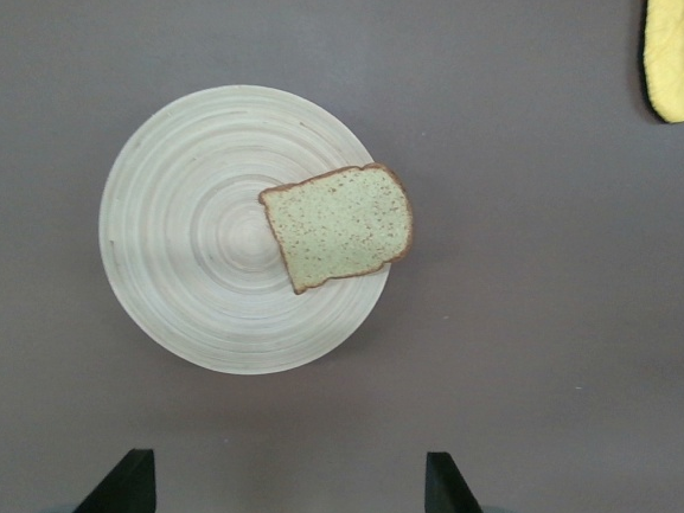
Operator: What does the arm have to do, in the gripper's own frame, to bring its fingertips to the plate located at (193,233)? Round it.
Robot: left 13 cm, then up 9 cm, then forward 34 cm
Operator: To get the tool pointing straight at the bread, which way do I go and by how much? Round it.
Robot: right 3 cm, then up 10 cm
